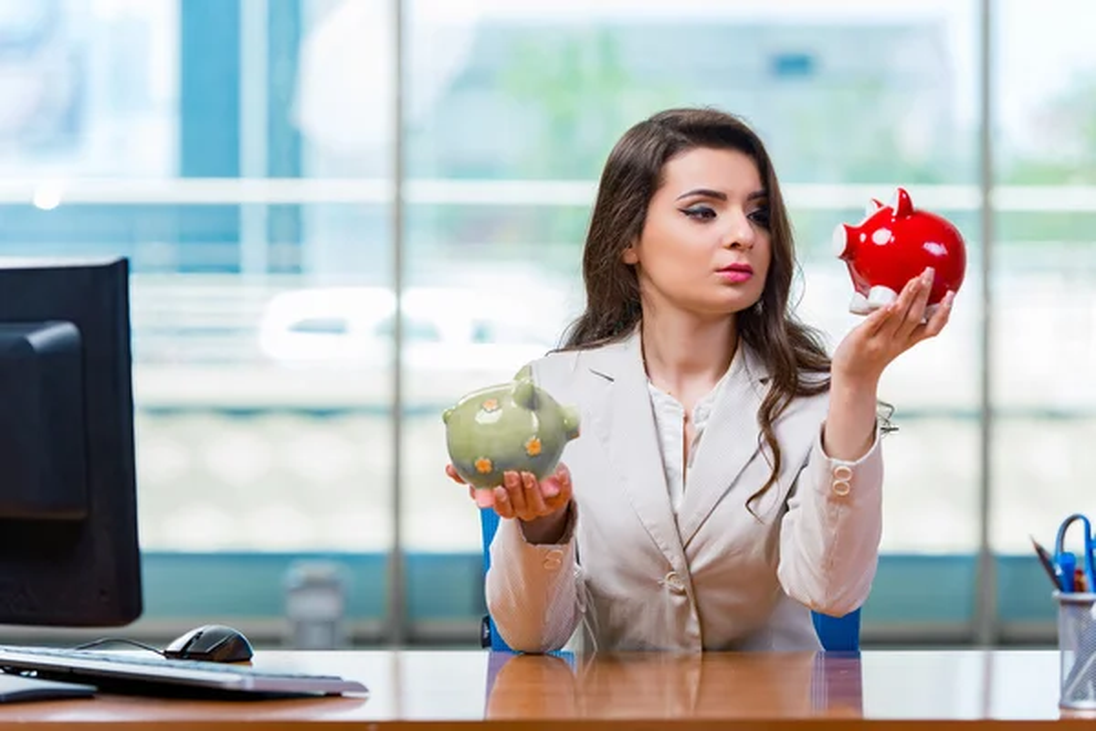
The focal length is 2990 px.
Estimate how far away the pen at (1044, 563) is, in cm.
278.6
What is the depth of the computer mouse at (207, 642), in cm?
313.4
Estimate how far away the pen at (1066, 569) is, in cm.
278.1
